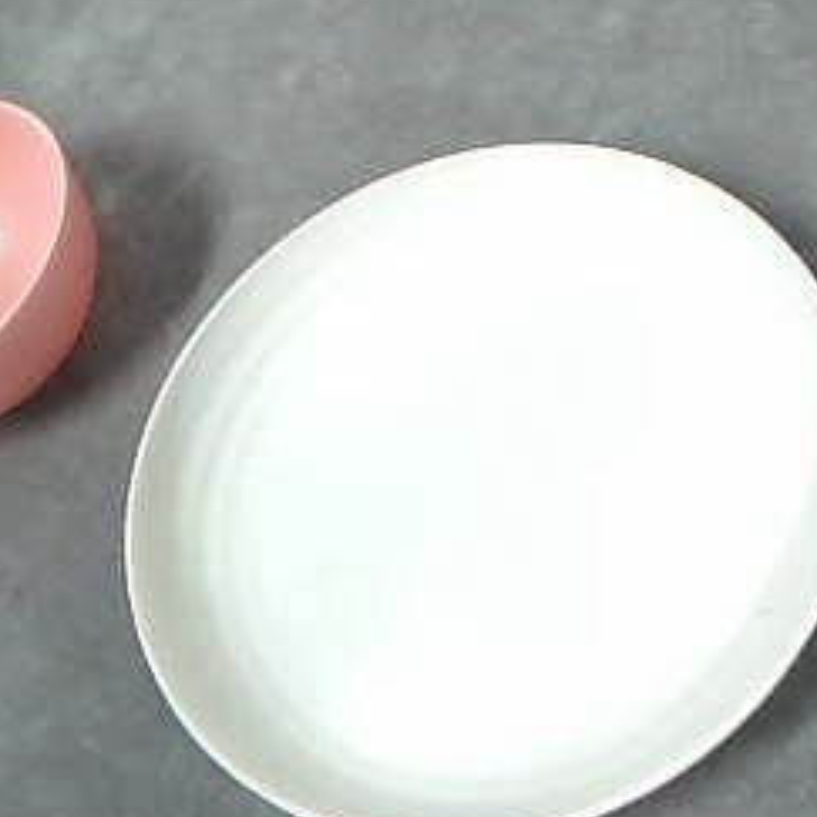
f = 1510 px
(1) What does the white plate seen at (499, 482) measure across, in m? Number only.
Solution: 0.197
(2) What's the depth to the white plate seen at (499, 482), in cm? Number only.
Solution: 41.5
